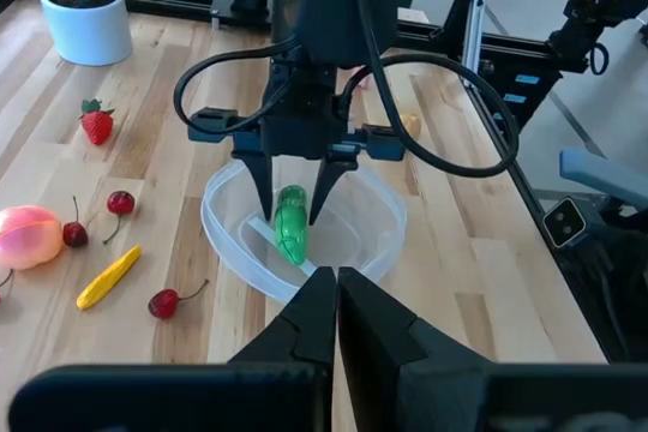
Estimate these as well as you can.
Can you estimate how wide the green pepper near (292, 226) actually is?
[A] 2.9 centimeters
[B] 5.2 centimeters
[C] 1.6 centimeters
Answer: [A]
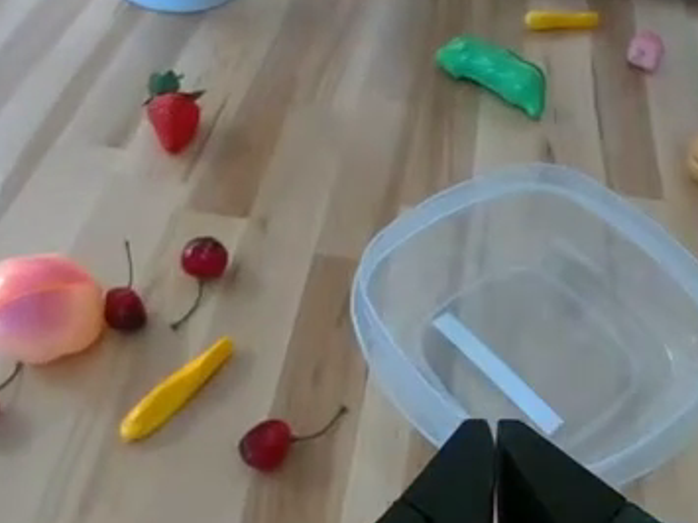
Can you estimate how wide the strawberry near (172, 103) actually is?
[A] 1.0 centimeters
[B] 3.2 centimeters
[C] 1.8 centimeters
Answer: [B]
